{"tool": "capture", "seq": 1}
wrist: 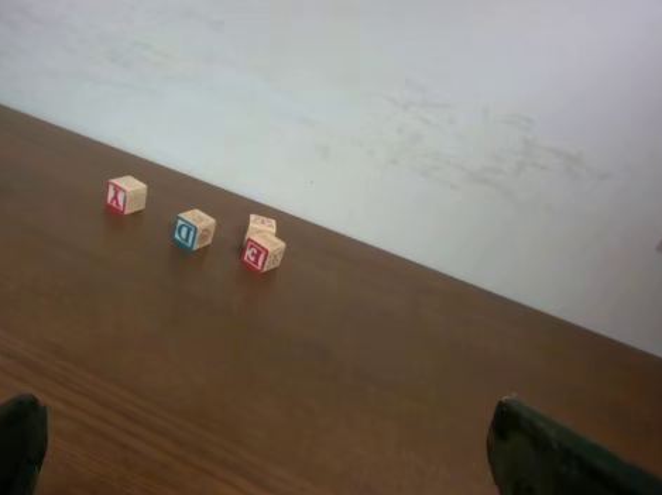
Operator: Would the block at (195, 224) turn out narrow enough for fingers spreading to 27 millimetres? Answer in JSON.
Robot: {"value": false}
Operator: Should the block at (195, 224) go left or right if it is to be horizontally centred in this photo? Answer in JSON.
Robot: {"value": "right"}
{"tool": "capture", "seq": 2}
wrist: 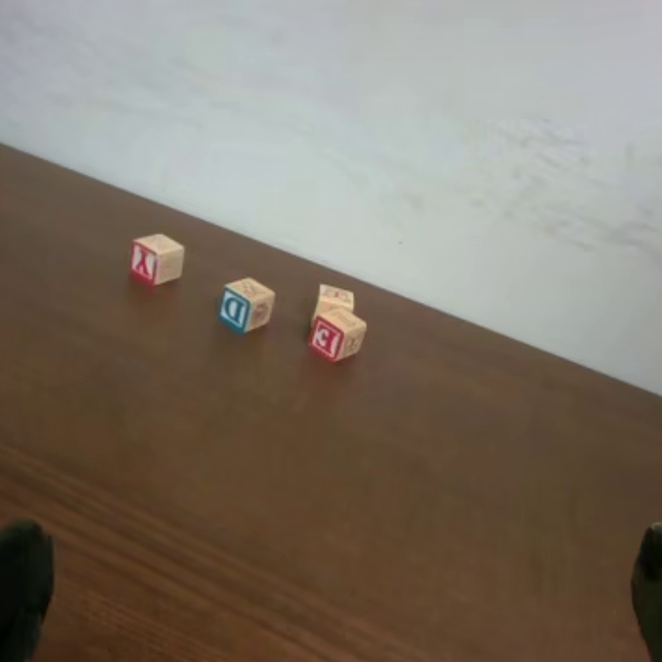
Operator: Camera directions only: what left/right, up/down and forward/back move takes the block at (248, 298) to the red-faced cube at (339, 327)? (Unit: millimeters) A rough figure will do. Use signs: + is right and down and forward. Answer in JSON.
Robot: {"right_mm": 70, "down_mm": 23, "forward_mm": 2}
